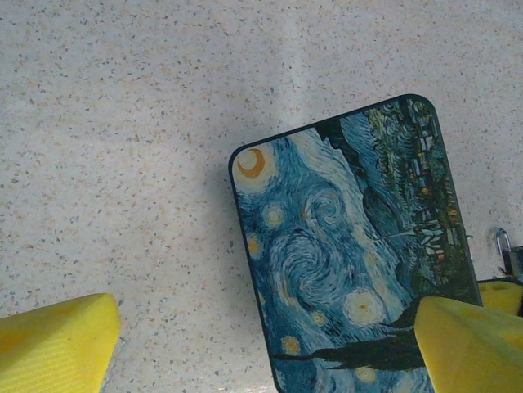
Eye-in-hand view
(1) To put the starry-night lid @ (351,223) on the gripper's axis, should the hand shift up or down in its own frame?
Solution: It's down in the gripper's frame.
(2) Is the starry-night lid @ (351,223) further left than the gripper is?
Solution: no
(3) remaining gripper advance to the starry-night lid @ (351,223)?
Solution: About 10.1 centimeters, forward only.
